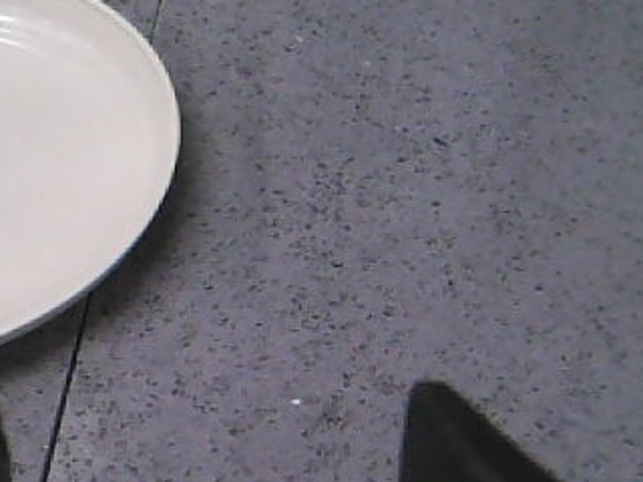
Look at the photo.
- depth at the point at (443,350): 33.0 cm
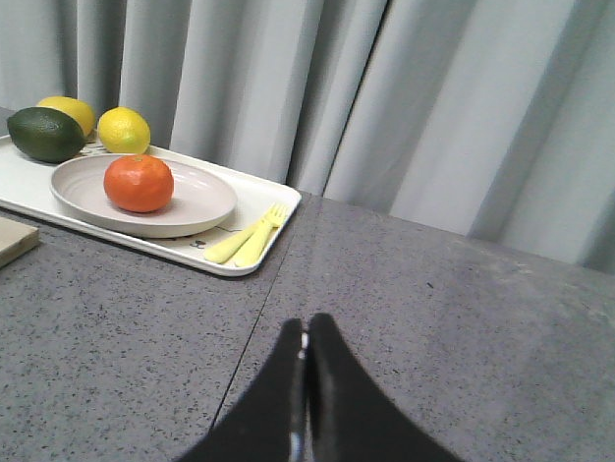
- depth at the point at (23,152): 64.4 cm
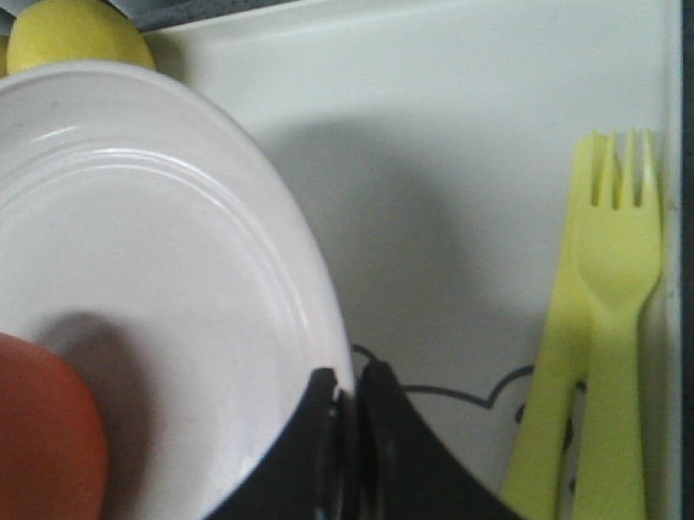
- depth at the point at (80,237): 17.5 cm
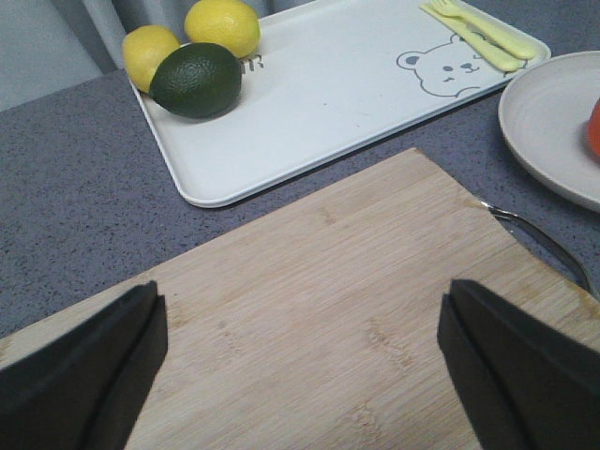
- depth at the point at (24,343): 28.5 cm
